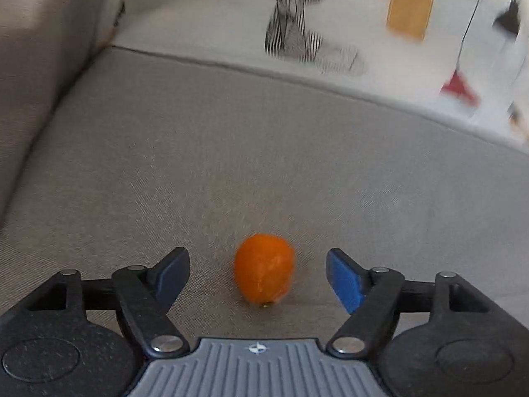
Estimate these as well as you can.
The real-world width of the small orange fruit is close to 3.4 cm.
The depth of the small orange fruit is 15.7 cm.
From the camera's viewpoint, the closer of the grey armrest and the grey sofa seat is the grey armrest.
